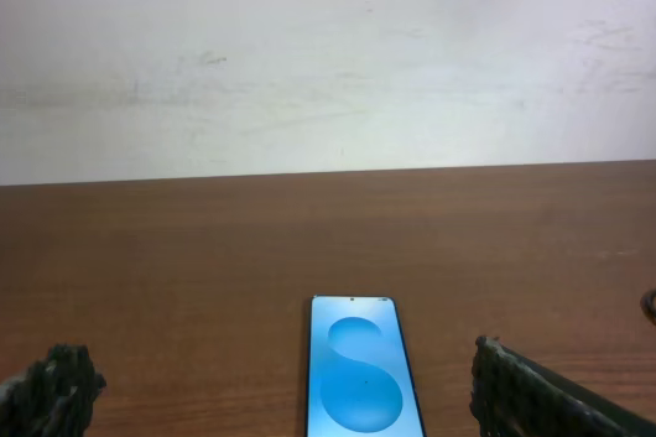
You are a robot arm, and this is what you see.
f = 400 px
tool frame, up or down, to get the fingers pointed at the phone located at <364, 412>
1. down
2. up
1.
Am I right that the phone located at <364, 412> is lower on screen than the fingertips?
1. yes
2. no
1.
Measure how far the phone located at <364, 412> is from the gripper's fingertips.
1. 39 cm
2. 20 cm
2.
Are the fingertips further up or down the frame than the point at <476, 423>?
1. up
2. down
1.
